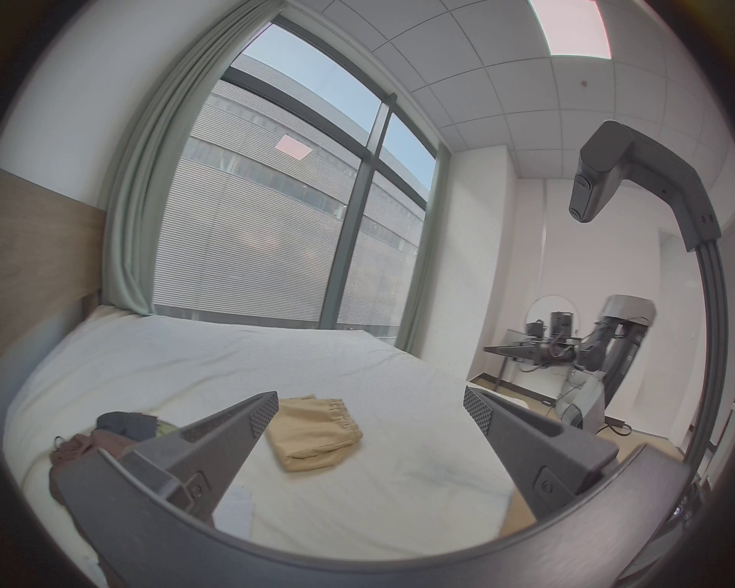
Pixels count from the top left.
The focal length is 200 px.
- Where along the depth axis is the surface at (331,475), counting from the camera in metres?
- 0.35 m
- From this vantage point, how far off is the surface at (392,250) in metres?
- 2.05 m
- At what distance from the camera does the surface at (334,477) appear in metres?
- 0.34 m
- Taking 1 m as the threshold, is the surface at (294,173) beyond it from the camera? Write 1 for yes and 0 for no.
- 1
- How much distance separates the camera from the surface at (487,258) in metres?
- 1.90 m
- How far away from the viewer does the surface at (544,233) sit in metres?
- 2.08 m
- Along the viewing direction, how far away is the surface at (387,289) in metres?
- 2.11 m
- Report the point-to-point distance between the surface at (487,258) and the surface at (334,477). Answer in metres.
- 2.21 m
